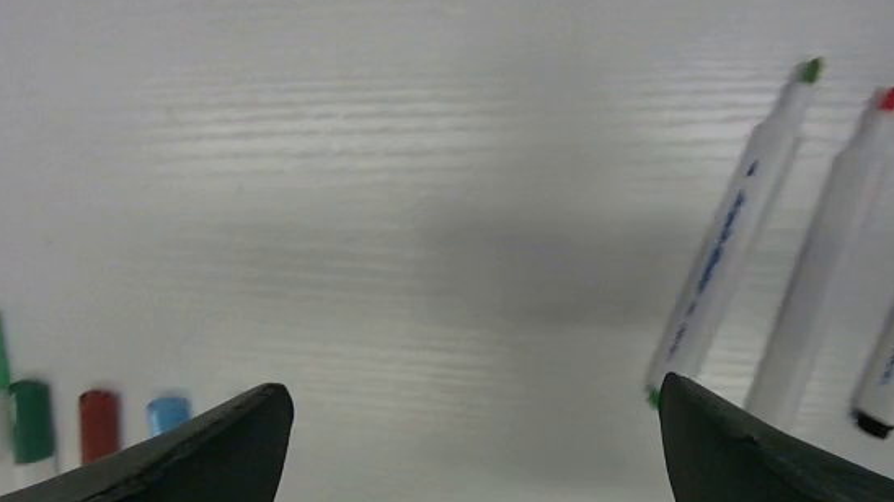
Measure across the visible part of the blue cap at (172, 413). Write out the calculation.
Real size ≈ 1.5 cm
Edge pixels: (149, 418), (190, 410)
Apparent size = sqrt((190 - 149)^2 + (418 - 410)^2) = 42 px
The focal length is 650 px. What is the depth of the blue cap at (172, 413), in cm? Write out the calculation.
Distance = focal length * real size / apparent size = 650 * 1.5 / 42 = 23.2 cm
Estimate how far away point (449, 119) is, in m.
0.197
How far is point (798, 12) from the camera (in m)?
0.179
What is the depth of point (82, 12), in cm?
19.9
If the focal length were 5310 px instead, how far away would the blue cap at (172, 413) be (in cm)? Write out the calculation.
Distance = focal length * real size / apparent size = 5310 * 1.5 / 42 = 189.6 cm
